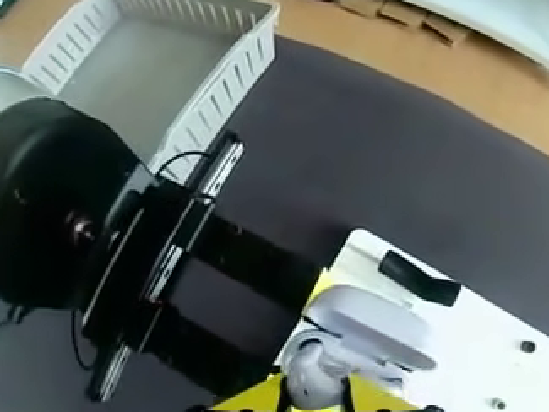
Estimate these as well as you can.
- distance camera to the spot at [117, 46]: 47.3 centimetres
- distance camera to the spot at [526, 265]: 27.8 centimetres
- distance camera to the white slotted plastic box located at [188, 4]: 40.0 centimetres
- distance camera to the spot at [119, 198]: 13.0 centimetres
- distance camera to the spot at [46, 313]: 35.1 centimetres
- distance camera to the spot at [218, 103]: 35.0 centimetres
